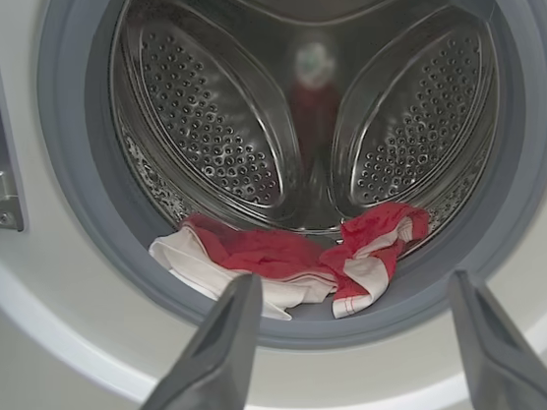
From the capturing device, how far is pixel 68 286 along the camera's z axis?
34.9cm

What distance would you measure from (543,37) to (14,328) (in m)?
0.384

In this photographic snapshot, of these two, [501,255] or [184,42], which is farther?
[184,42]

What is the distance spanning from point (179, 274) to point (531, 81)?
257 millimetres

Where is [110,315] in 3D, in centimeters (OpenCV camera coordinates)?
(-11.4, 7.9, 35.8)

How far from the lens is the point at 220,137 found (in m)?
0.635

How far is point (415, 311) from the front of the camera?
341 mm

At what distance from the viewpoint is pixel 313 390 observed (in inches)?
14.53

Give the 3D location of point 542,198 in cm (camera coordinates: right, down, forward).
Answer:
(17.6, -0.5, 29.4)

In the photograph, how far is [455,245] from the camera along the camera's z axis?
12.49 inches

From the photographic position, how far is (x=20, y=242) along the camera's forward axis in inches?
13.21

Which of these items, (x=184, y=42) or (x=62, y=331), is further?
(x=184, y=42)

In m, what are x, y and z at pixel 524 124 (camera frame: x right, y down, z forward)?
(0.150, -0.048, 0.272)

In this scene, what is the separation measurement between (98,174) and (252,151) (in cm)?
33.7

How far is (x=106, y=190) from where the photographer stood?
0.319 meters

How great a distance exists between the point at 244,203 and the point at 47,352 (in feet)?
1.126

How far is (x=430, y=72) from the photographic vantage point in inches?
21.86

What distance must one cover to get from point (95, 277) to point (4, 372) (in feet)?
0.351

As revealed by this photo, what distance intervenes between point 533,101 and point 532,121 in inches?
0.47

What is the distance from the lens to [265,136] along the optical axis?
626mm

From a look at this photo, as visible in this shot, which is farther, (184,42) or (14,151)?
(184,42)
